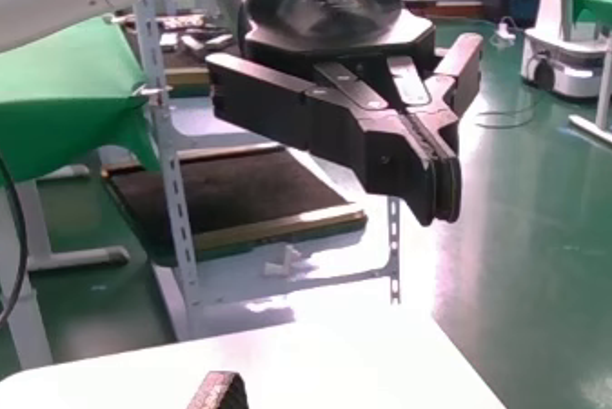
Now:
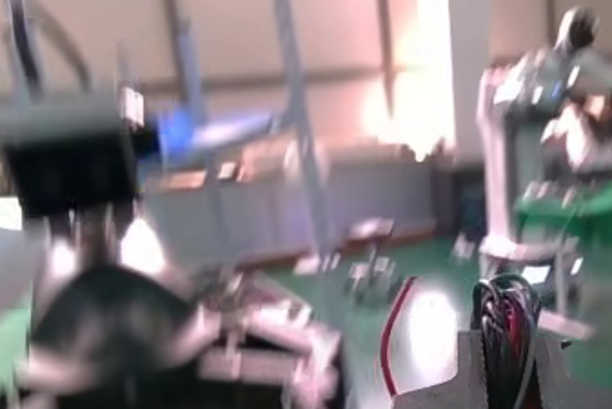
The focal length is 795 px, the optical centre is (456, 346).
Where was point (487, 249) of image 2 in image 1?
[533, 34]
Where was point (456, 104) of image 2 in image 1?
out of view
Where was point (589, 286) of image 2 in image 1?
out of view
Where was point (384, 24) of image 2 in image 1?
out of view
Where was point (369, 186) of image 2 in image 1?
out of view
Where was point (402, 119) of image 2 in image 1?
out of view
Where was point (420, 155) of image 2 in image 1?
out of view
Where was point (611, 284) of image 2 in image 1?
out of view
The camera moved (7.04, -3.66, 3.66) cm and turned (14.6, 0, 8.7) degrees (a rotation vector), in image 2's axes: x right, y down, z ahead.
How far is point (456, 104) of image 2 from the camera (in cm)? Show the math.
Same point in image 1: out of view, so can't triangulate
Depth ≈ 621.5 cm
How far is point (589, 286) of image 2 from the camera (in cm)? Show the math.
Same point in image 1: out of view, so can't triangulate
Depth ≈ 465.6 cm
